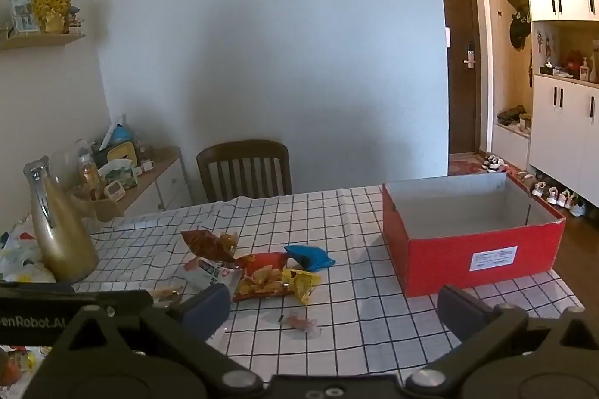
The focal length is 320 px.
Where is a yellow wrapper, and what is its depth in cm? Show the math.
Location: (302, 283)
Edges: (282, 273), (312, 291)
Size in the image = √((312 − 282)² + (291 − 273)²) = 35 px
Physical size ≈ 5.4 cm
Distance = focal length × physical size / size in the image = 320 × 5.4 / 35 = 49.4 cm
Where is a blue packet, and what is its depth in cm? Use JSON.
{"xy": [314, 259], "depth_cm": 53.3}
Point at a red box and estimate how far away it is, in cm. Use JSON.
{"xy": [488, 214], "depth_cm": 65.2}
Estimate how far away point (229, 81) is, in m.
1.276
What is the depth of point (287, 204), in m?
0.814
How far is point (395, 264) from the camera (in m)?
0.545
